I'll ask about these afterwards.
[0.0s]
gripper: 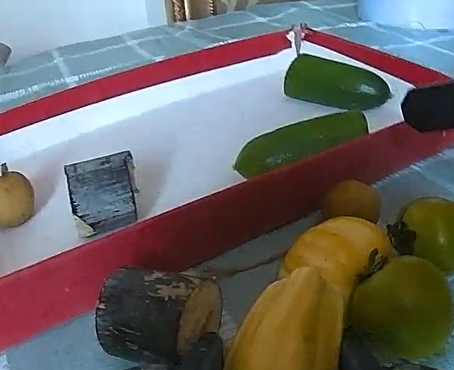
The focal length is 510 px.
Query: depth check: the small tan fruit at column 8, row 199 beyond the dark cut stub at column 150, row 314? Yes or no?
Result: yes
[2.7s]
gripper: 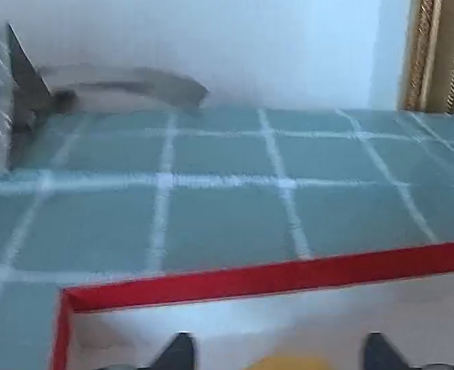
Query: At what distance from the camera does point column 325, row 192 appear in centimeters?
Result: 37.2
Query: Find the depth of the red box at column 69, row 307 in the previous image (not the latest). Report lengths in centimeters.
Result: 19.3
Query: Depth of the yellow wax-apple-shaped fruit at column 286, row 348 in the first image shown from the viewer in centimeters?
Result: 12.7
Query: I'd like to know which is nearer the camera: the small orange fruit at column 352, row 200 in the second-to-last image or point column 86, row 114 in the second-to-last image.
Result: small orange fruit at column 352, row 200 in the second-to-last image
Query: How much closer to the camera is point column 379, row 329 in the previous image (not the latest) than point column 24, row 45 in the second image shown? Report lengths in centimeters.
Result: 48.0
